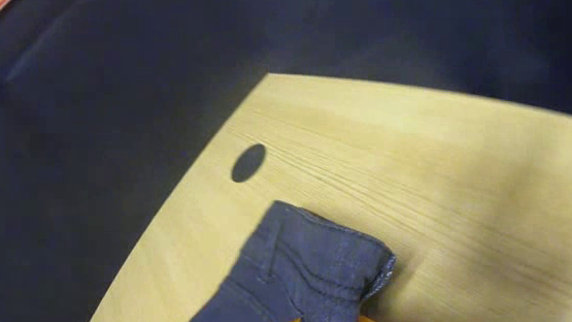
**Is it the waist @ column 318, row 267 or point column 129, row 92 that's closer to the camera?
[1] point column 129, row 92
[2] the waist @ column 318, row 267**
2

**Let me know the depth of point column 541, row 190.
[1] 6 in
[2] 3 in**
1

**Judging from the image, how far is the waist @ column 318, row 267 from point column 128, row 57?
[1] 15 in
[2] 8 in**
1

